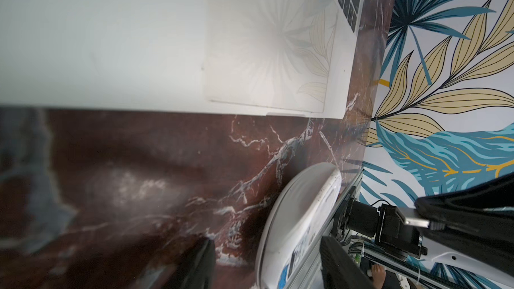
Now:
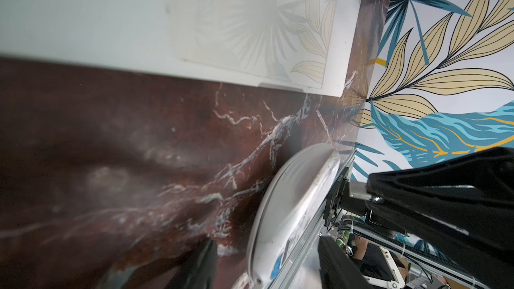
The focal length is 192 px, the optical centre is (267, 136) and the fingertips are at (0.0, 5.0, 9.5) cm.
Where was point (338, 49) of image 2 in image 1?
[337, 76]
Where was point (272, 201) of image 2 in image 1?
[278, 215]
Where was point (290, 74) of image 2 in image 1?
[296, 95]
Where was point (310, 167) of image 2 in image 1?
[313, 184]
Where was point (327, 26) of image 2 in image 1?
[330, 51]
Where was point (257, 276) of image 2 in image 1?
[265, 285]
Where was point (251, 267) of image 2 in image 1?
[259, 276]
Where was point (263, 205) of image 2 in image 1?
[270, 218]
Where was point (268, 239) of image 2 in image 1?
[275, 250]
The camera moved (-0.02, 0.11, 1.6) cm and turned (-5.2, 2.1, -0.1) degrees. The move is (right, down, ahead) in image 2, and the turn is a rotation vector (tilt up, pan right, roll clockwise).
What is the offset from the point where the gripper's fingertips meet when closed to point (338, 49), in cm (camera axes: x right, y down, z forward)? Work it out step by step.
Same point in image 1: (337, 76)
Lens distortion: small
Corrected for the turn = (337, 76) rotated by (5.2, -2.1, 0.1) degrees = (331, 57)
Disparity in y = 57 − 49 = 8 px, too small to triangulate
Depth ≈ 18.1 cm
Right of the camera ≈ 6.7 cm
Down from the camera ≈ -7.6 cm
From the fingertips = (right, down, depth) − fingertips = (6.7, -7.6, 18.1) − (0.0, 5.0, 9.5) = (6.7, -12.6, 8.6) cm
If I closed now, would that point be between the fingertips? no
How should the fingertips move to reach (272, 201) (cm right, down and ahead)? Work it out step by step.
Same point in image 1: (278, 215)
Lens distortion: small
Corrected for the turn = (278, 215) rotated by (5.2, -2.1, 0.1) degrees = (271, 195)
Disparity in y = 195 − 201 = -6 px, too small to triangulate
Depth ≈ 10.9 cm
Right of the camera ≈ 0.3 cm
Down from the camera ≈ 3.5 cm
From the fingertips = (right, down, depth) − fingertips = (0.3, 3.5, 10.9) − (0.0, 5.0, 9.5) = (0.3, -1.5, 1.4) cm
If I closed now, would that point be between the fingertips? no
